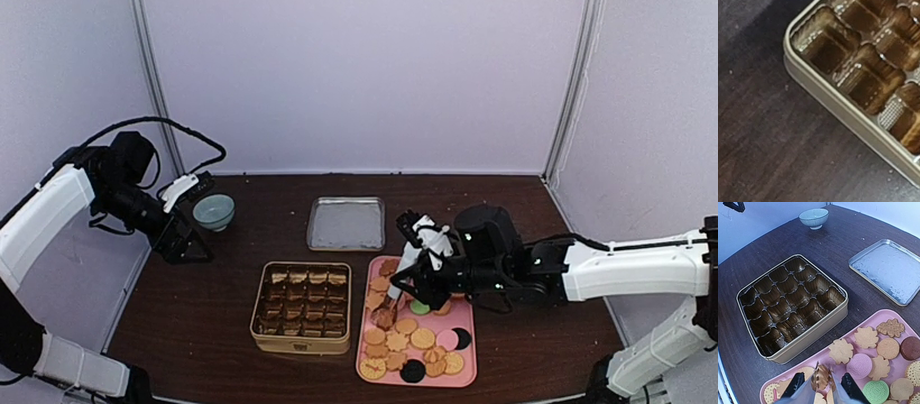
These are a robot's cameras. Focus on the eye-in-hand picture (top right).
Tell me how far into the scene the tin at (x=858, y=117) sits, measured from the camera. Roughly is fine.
Looks like 25 cm.
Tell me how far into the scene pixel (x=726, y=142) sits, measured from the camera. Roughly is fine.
Looks like 29 cm.
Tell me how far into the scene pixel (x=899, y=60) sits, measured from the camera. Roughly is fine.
Looks like 30 cm.
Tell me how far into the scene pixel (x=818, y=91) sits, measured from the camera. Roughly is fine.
Looks like 27 cm.
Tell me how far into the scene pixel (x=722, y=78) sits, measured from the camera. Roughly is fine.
Looks like 30 cm.
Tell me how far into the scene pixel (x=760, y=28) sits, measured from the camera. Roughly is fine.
Looks like 30 cm.
